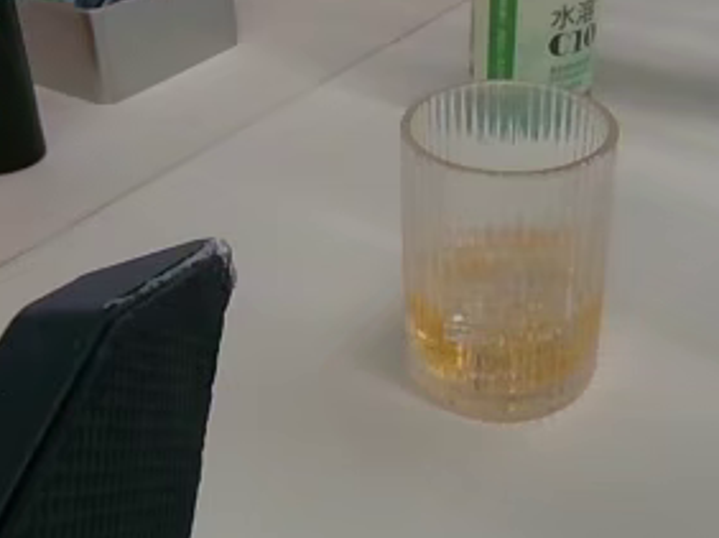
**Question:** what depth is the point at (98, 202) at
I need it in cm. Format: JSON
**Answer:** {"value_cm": 46.5}

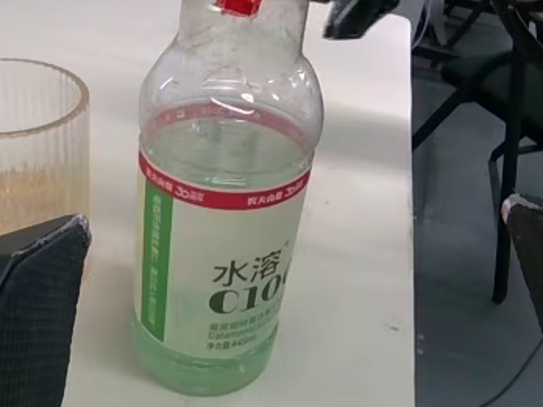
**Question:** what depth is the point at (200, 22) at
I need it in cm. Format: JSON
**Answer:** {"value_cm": 17.3}

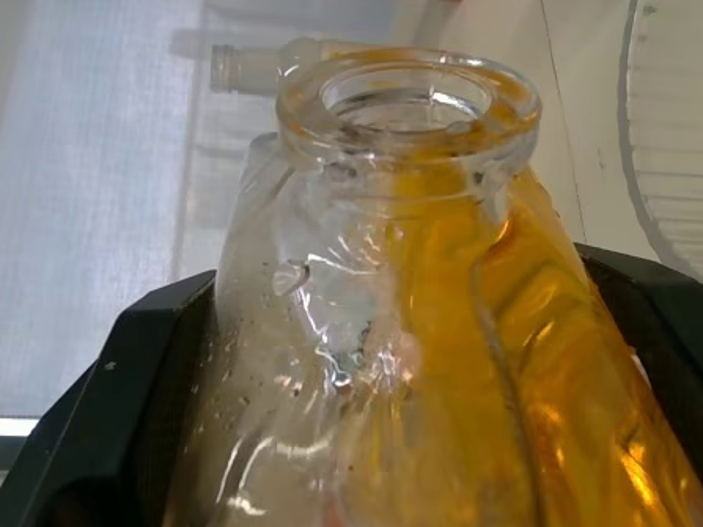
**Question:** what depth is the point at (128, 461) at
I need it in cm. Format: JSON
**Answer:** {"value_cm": 6.1}

